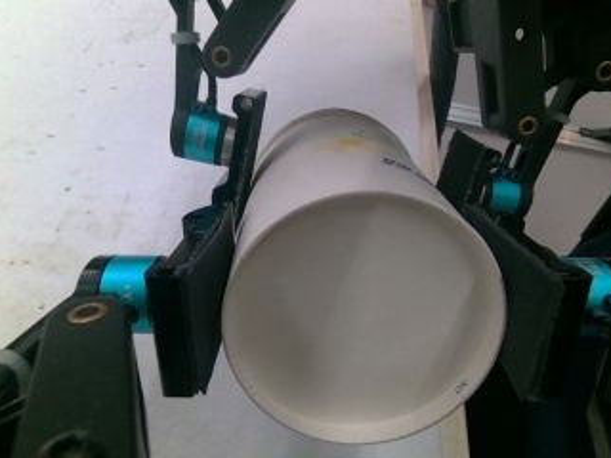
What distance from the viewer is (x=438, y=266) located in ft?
0.25

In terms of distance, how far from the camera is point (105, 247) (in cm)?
21.0

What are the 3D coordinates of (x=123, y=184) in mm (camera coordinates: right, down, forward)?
(-102, -25, 232)

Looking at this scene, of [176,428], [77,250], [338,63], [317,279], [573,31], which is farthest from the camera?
[338,63]

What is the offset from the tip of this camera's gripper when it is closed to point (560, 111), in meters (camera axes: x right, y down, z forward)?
(0.062, -0.041, 0.003)

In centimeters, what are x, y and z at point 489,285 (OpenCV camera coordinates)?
(3.4, 1.0, 7.6)

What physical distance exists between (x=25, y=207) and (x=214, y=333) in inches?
7.39

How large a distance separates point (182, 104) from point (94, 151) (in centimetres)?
15.8

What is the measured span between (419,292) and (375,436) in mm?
30

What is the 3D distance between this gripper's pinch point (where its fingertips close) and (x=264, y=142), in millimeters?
159

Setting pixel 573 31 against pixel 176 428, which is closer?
pixel 573 31

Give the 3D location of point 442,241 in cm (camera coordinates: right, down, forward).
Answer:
(2.5, 0.2, 7.5)

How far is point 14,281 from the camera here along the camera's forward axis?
0.20 metres

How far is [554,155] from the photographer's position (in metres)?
1.10

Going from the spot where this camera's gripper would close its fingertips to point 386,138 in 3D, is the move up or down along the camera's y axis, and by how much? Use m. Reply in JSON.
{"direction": "up", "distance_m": 0.032}

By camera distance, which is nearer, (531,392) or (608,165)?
(531,392)

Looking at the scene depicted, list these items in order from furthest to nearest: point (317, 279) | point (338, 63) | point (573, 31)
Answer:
point (338, 63)
point (573, 31)
point (317, 279)

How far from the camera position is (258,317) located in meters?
0.08

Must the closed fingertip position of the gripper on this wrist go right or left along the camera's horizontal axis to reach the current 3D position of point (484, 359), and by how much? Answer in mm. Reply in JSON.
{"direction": "right", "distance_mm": 23}

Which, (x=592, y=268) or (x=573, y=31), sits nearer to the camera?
(x=592, y=268)

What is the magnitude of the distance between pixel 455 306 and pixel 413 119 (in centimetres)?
22.3

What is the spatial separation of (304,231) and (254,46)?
2.26 inches

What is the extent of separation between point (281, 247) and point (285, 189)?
1.4 cm

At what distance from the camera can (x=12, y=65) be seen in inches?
11.06

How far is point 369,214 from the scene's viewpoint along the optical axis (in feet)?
0.24

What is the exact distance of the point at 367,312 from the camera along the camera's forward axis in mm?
79

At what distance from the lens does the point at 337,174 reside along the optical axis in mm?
80
